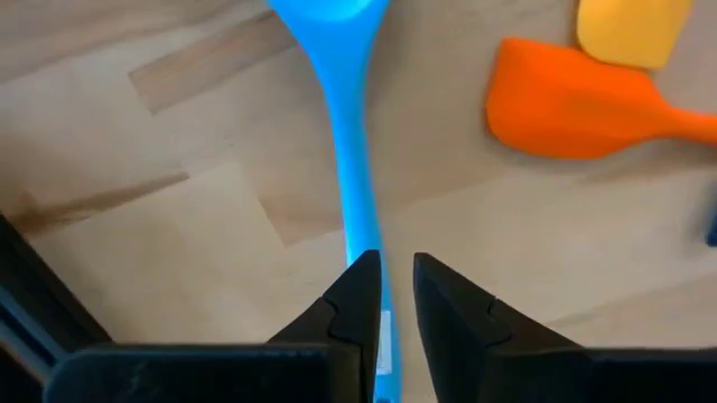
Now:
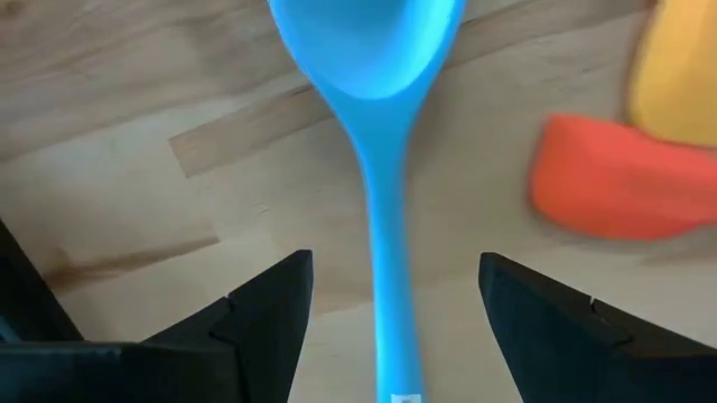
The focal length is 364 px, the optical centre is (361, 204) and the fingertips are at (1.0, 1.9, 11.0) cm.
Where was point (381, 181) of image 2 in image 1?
[344, 108]
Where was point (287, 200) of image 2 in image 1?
[254, 134]
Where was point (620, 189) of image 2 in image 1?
[566, 111]
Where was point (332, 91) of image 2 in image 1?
[292, 15]
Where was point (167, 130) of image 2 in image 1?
[127, 62]
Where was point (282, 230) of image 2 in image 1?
[251, 163]
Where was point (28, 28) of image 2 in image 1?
out of view
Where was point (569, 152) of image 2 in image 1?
[520, 76]
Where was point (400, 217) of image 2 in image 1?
[365, 145]
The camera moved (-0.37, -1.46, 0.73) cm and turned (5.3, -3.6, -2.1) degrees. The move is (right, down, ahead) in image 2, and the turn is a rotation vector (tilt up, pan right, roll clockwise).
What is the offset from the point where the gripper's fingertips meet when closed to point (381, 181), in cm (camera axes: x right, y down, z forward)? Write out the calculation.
In image 1: (344, 108)
Lens distortion: small
Without the rotation = (344, 108) rotated by (-5.3, 3.6, 2.1) degrees = (370, 143)
Parallax in y = 143 - 181 = -38 px
Pixels from centre = 143 - 204 = -61 px
Depth = (focal length * move down - pixels from centre * move ahead) / parallax = (364 * (-1.46) - (-61) * 0.73) / (-38) = (-531.44 - (-44.53)) / (-38) = -486.91 / (-38) = 12.8 cm
Right of the camera = (x - centre x) * depth / focal length = (381 - 361) * 12.8 / 364 = 0.7 cm
Down from the camera = (y - centre y) * depth / focal length = (181 - 204) * 12.8 / 364 = -0.8 cm
Offset = (right, down, depth) - fingertips = (0.7, -0.8, 12.8) - (1.0, 1.9, 11.0) = (-0.3, -2.7, 1.8) cm
Between the fingers? no
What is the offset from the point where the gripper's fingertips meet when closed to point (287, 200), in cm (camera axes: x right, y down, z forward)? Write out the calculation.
In image 1: (254, 134)
Lens distortion: small
Without the rotation = (254, 134) rotated by (-5.3, 3.6, 2.1) degrees = (282, 166)
Parallax in y = 166 - 200 = -34 px
Pixels from centre = 166 - 204 = -38 px
Depth = (focal length * move down - pixels from centre * move ahead) / parallax = (364 * (-1.46) - (-38) * 0.73) / (-34) = (-531.44 - (-27.74)) / (-34) = -503.7 / (-34) = 14.8 cm
Right of the camera = (x - centre x) * depth / focal length = (287 - 361) * 14.8 / 364 = -3.0 cm
Down from the camera = (y - centre y) * depth / focal length = (200 - 204) * 14.8 / 364 = -0.2 cm
Offset = (right, down, depth) - fingertips = (-3.0, -0.2, 14.8) - (1.0, 1.9, 11.0) = (-4.0, -2.1, 3.8) cm
Between the fingers? no
